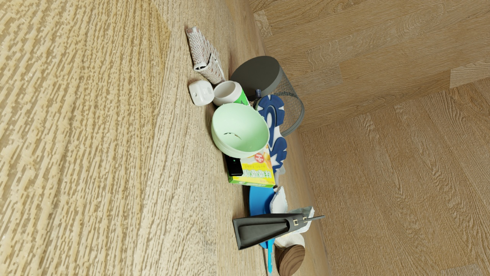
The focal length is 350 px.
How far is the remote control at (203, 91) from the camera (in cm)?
84.9
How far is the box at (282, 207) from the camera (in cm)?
111.0
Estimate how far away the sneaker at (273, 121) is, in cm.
111.1
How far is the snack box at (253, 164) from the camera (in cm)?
95.6
